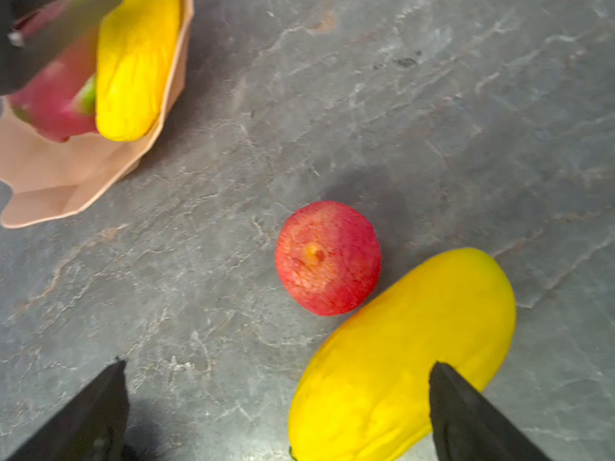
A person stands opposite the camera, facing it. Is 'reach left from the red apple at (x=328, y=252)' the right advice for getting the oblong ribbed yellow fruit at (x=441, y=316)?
Yes

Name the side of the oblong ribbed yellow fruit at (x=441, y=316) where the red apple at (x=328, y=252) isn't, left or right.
Right

